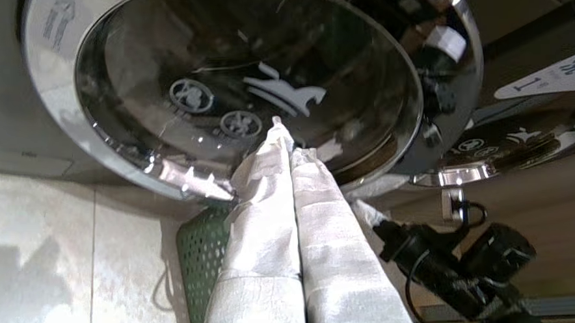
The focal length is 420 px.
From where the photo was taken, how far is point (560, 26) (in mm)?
653

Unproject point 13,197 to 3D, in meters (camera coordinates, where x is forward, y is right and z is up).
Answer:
(0.852, -0.583, -0.075)

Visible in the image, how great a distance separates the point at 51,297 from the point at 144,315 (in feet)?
0.690

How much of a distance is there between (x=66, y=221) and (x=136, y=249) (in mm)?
175

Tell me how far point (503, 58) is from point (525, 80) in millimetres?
67

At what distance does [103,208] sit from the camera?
97.5cm

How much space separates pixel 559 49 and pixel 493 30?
134mm

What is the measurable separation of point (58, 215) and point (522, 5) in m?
0.927

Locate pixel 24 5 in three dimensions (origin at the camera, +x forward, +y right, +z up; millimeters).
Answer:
(411, -265, 158)

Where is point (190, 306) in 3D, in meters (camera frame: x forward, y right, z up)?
(0.975, -0.231, -0.342)

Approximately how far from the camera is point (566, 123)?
0.974m

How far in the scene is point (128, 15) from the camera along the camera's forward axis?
454mm

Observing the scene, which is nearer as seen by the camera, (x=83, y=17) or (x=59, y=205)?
(x=83, y=17)

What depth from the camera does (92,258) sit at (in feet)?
3.005

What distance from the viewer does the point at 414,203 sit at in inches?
60.10

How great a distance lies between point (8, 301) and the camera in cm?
78.0

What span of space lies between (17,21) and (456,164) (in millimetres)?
1024

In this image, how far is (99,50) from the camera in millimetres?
496

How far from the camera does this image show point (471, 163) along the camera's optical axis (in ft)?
3.817
